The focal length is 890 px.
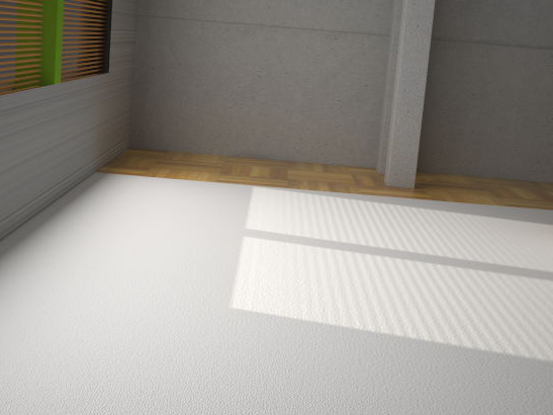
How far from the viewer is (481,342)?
3209 mm

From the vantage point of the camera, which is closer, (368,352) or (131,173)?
(368,352)

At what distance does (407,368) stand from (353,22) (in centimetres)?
481

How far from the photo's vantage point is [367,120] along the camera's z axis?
24.3ft

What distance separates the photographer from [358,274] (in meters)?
3.99

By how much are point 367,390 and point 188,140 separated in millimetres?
4980

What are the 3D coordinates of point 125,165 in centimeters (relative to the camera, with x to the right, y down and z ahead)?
(-110, -31, 649)

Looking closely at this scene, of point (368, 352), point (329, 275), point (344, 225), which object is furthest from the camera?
point (344, 225)

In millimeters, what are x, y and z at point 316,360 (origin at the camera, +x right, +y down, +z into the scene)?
(130, 492, 2885)

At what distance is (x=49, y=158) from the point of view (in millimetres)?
4780

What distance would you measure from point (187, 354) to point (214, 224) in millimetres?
1979

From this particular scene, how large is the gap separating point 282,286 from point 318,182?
2.82 meters

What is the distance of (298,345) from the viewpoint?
3.01 m

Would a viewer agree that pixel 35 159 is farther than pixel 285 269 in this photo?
Yes

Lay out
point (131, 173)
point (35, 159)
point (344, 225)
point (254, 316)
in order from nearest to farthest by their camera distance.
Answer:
point (254, 316) → point (35, 159) → point (344, 225) → point (131, 173)

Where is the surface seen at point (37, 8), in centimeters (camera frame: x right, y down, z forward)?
(-126, -105, 468)

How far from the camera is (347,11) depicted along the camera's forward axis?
7228 millimetres

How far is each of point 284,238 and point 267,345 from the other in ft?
5.35

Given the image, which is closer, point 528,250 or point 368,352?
point 368,352

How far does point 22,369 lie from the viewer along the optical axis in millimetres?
2602

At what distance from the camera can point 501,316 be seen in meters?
3.55

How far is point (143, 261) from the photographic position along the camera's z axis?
12.8 feet

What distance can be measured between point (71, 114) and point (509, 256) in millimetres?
2596
